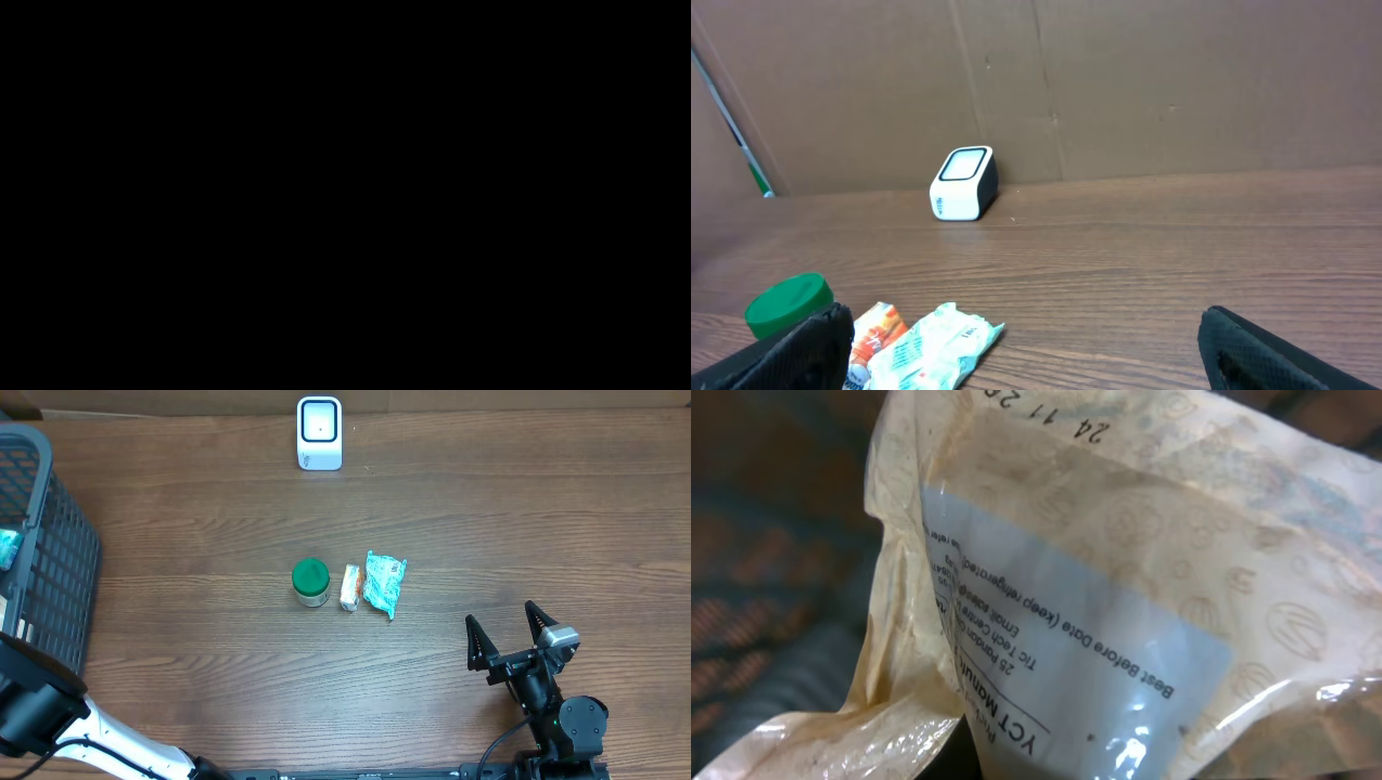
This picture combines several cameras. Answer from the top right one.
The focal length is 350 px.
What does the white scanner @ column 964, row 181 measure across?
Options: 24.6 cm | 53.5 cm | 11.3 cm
11.3 cm

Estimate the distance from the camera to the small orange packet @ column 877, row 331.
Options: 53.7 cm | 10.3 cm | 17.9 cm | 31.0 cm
31.0 cm

